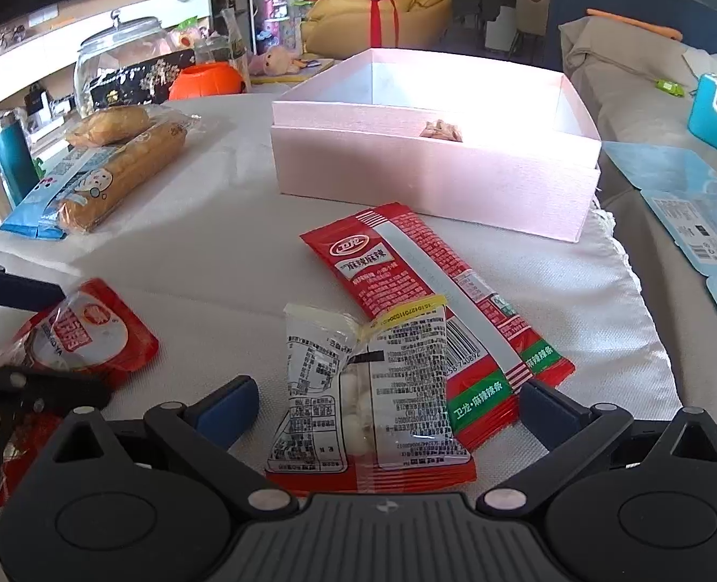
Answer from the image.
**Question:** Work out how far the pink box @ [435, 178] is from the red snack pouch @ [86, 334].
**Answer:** 0.199 m

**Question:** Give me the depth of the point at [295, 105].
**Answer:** 0.218 m

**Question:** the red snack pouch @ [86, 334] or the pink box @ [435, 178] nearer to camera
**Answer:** the red snack pouch

